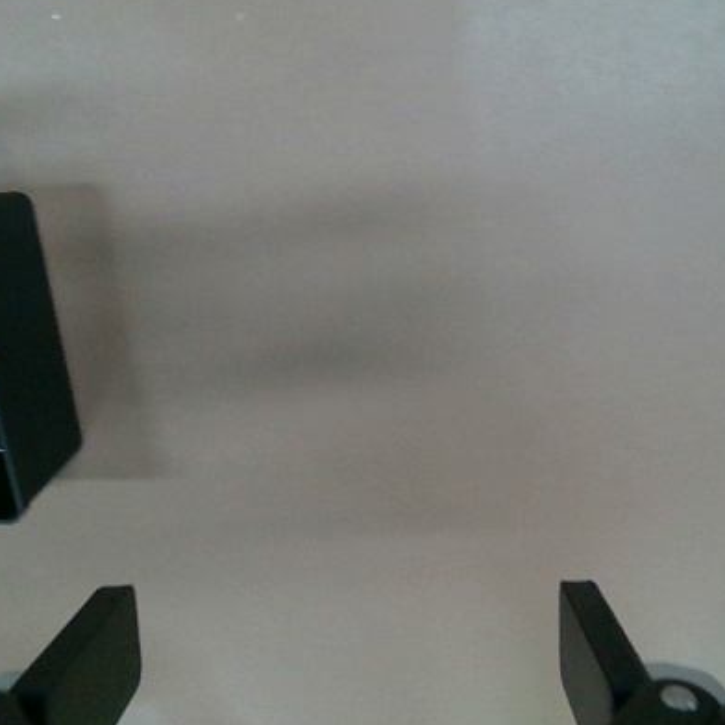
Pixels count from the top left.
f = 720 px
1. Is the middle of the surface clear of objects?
Yes, there is nothing sitting in the middle of the surface, only faint shadows.
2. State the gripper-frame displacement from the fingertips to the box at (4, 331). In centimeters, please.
To get to the box at (4, 331): 26.3 cm left, 2.1 cm up and 34.7 cm forward.
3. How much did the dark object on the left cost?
I can't tell its price from a photo.
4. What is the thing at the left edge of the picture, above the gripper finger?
It's a dark, box-like object with rounded corners, only partly in view.
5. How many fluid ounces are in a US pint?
16 fluid ounces.
